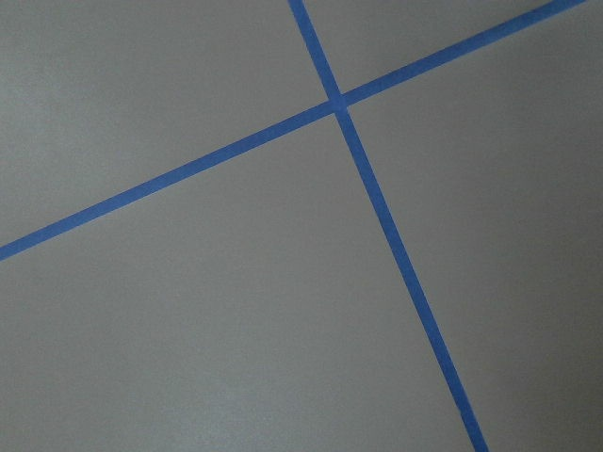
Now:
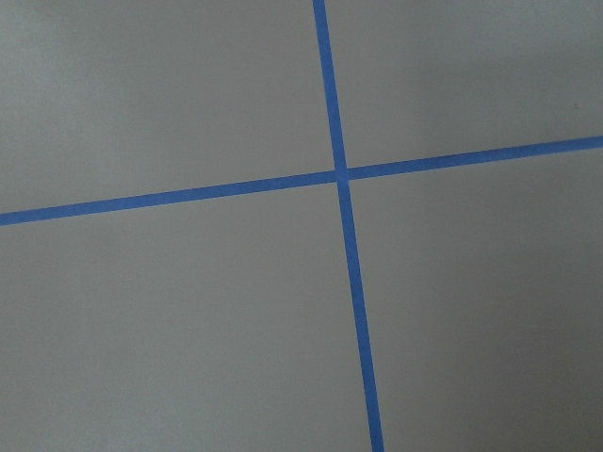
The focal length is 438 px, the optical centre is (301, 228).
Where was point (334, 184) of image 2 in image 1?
[332, 115]
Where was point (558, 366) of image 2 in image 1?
out of view
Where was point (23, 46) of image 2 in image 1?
out of view
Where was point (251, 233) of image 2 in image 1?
[258, 194]
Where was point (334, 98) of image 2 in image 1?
[305, 20]
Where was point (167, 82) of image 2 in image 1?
[122, 58]
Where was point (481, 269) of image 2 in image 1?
[519, 162]
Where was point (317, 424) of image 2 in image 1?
[384, 373]
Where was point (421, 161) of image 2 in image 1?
[421, 62]
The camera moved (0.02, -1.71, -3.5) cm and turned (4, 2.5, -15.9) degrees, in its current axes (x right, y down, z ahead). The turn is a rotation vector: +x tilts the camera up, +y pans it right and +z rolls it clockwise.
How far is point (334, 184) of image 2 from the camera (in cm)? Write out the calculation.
In image 1: (332, 115)
Lens distortion: small
Without the rotation = (332, 115) rotated by (-4, -2.5, 15.9) degrees = (338, 157)
Parallax in y = 157 - 184 = -27 px
Pixels from centre = 157 - 228 = -71 px
Depth = (focal length * move down - pixels from centre * move ahead) / parallax = (438 * (-1.71) - (-71) * (-3.5)) / (-27) = (-748.98 - 248.5) / (-27) = -997.48 / (-27) = 36.9 cm
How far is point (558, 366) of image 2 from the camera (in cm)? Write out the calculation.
In image 1: out of view, so can't triangulate
Depth ≈ 36.9 cm
